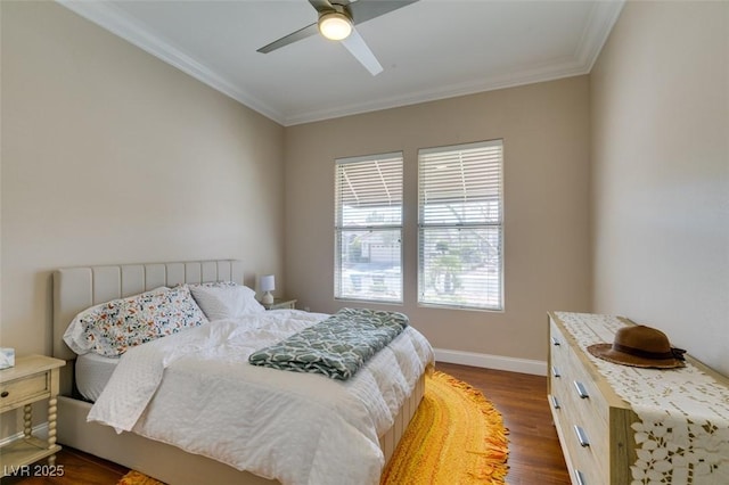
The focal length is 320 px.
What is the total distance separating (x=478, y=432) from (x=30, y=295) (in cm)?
306

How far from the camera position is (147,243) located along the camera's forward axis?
2678 mm

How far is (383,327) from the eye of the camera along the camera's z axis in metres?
2.28

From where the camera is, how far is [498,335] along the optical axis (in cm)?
330

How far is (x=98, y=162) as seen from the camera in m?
2.36

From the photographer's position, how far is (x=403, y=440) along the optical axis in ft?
6.77

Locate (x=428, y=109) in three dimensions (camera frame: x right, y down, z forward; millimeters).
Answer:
(729, -1502, 3590)

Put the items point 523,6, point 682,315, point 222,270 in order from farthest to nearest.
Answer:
point 222,270
point 523,6
point 682,315

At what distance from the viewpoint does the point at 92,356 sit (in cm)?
201

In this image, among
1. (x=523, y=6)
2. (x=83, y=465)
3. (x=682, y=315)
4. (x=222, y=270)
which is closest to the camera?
(x=682, y=315)

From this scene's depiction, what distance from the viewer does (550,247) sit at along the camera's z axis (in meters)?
3.12

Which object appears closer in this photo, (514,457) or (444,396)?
(514,457)

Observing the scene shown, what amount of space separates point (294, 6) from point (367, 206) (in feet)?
7.09

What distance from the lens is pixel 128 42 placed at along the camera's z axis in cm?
255

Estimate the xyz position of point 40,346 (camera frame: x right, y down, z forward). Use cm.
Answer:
(-209, 67, 204)

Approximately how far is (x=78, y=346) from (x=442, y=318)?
3100 millimetres

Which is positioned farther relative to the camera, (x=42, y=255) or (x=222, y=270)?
(x=222, y=270)

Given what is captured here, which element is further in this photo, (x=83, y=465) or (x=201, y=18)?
(x=201, y=18)

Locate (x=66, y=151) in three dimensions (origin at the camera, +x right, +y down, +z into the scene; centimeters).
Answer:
(-205, -62, 218)

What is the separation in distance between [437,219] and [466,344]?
140cm

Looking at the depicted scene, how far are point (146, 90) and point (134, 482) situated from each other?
2827mm

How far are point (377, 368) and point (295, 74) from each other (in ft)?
9.64

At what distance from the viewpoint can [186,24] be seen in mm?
2516
